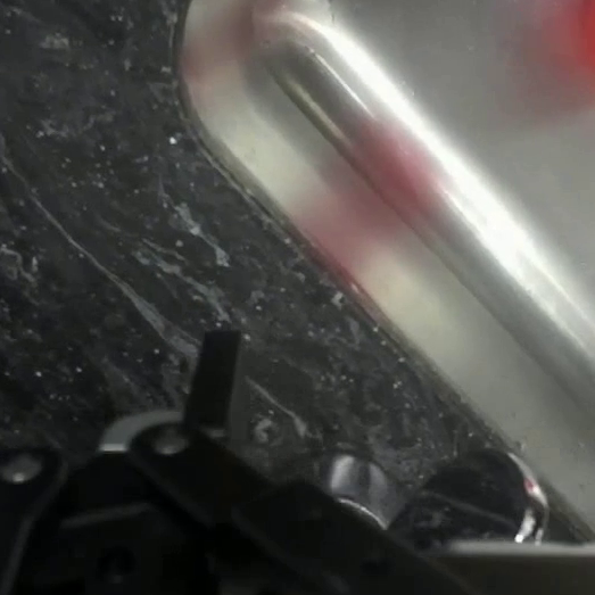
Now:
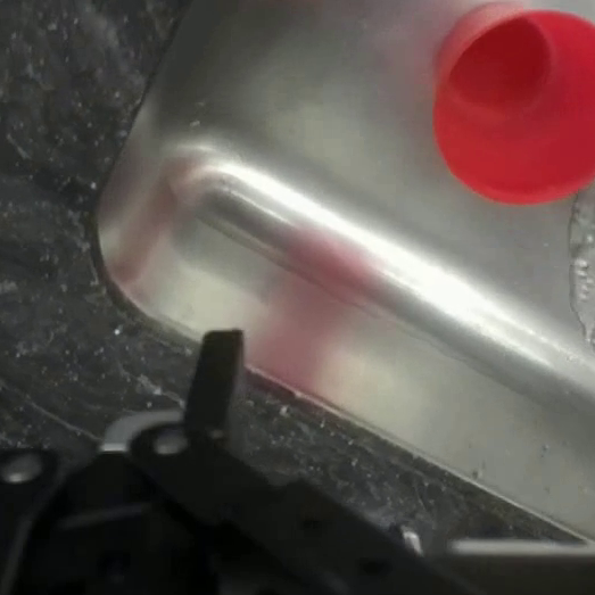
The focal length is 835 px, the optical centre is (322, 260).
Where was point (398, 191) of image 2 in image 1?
[496, 118]
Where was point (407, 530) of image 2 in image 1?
[424, 483]
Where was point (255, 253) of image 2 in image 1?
[321, 133]
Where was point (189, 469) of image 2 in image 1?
on the gripper
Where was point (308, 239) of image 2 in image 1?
[383, 138]
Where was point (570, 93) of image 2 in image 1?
out of view
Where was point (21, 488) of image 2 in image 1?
on the gripper
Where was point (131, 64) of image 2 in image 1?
out of view
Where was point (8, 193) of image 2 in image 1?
out of view
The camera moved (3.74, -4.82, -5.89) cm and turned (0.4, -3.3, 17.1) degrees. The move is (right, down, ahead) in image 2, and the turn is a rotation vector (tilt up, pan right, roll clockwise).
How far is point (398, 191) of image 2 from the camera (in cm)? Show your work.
In image 1: (496, 118)
Lens distortion: small
Without the rotation = (496, 118) rotated by (-0.4, 3.3, -17.1) degrees = (496, 70)
Disparity in y = 70 - 191 = -121 px
Pixels from centre = 70 - 260 = -190 px
Depth = (focal length * move down - pixels from centre * move ahead) / disparity = (835 * (-4.82) - (-190) * (-5.89)) / (-121) = (-4024.7 - 1119.1) / (-121) = -5143.8 / (-121) = 42.5 cm
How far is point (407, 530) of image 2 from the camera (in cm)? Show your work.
In image 1: (424, 483)
Lens distortion: small
Without the rotation = (424, 483) rotated by (-0.4, 3.3, -17.1) degrees = (536, 444)
Disparity in x = 536 - 407 = 129 px
Pixels from centre = 536 - 322 = 214 px
Depth = (focal length * move right - pixels from centre * move ahead) / disparity = (835 * 3.74 - 214 * (-5.89)) / 129 = (3122.9 - (-1260.46)) / 129 = 4383.36 / 129 = 34.0 cm
